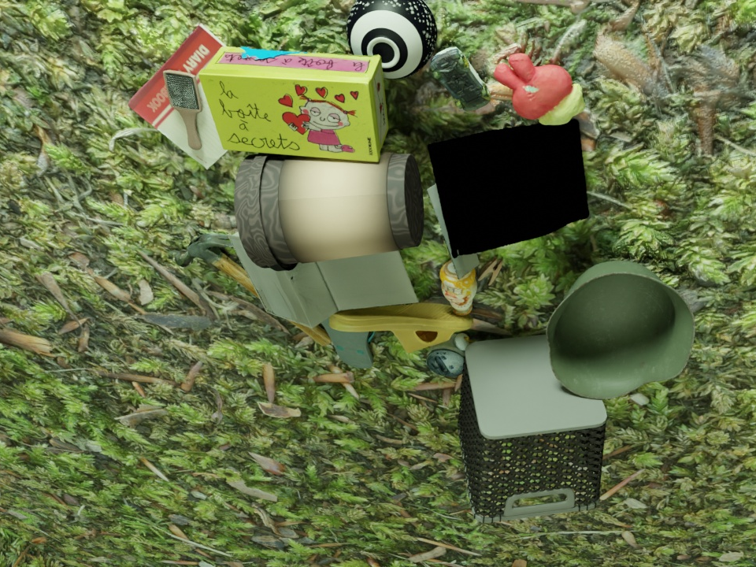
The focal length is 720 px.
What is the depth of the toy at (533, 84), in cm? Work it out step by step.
Opposite edges: (512, 54), (567, 122)
Real size ≈ 12.0 cm
Size in the image = √((567 − 512)² + (122 − 54)²) = 87 px
Distance = focal length × real size / size in the image = 720 × 12.0 / 87 = 99.3 cm
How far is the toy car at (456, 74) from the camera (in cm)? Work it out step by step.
Opposite edges: (440, 51), (480, 108)
Real size ≈ 9.6 cm
Size in the image = √((480 − 440)² + (108 − 51)²) = 70 px
Distance = focal length × real size / size in the image = 720 × 9.6 / 70 = 98.7 cm
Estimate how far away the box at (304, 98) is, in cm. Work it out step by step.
Opposite edges: (204, 94), (386, 106)
Real size ≈ 23.8 cm
Size in the image = √((386 − 204)² + (106 − 94)²) = 182 px
Distance = focal length × real size / size in the image = 720 × 23.8 / 182 = 94.2 cm
